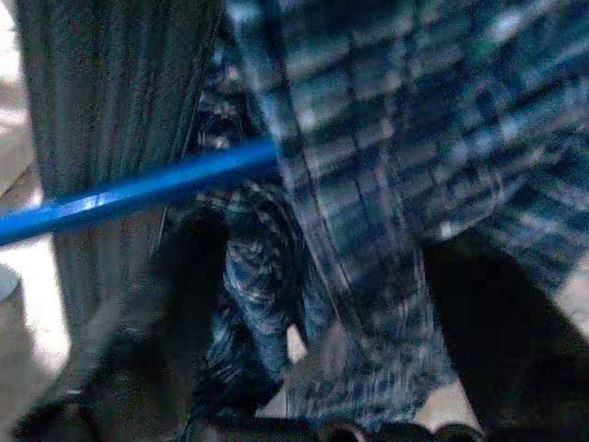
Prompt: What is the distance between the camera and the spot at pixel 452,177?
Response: Approx. 0.08 m.

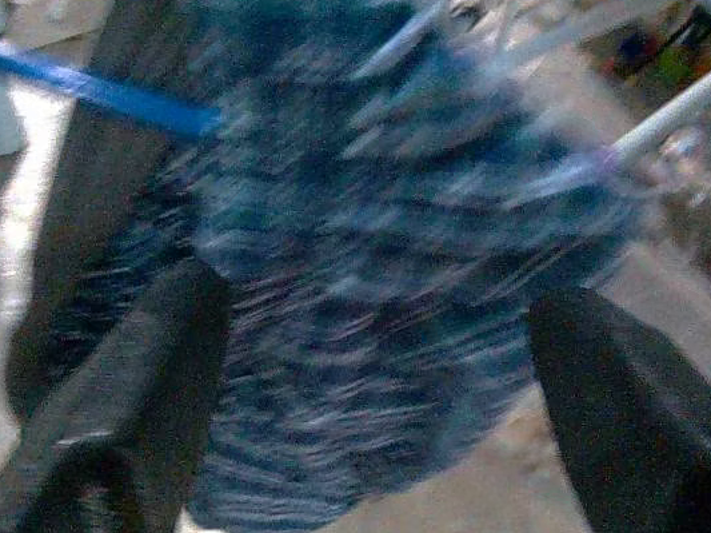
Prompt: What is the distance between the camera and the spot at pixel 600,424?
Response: Approx. 0.08 m.

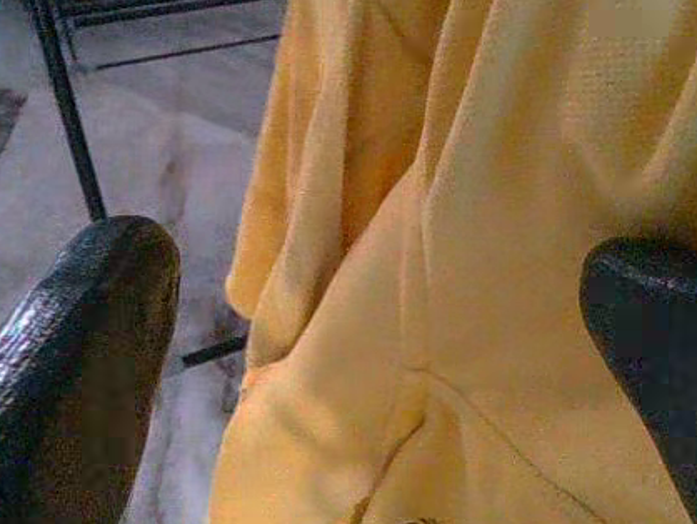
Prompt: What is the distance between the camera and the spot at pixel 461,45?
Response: Approx. 0.11 m.

